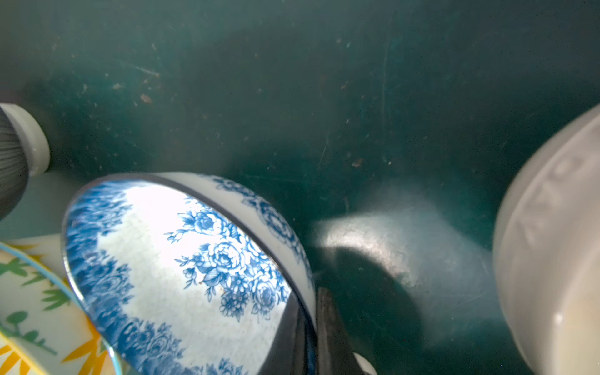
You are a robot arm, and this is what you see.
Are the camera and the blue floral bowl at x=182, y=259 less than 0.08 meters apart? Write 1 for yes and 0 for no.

0

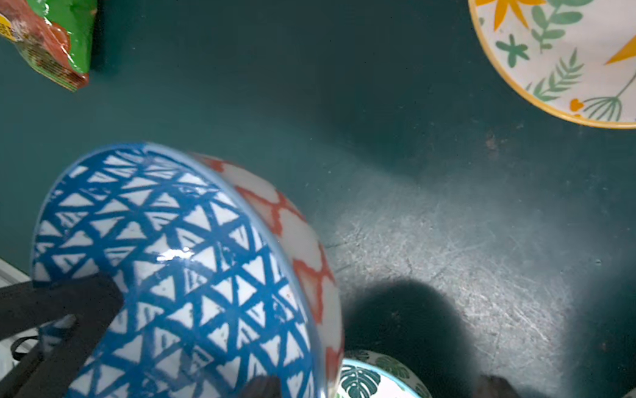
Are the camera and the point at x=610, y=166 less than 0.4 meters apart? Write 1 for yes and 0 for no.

1

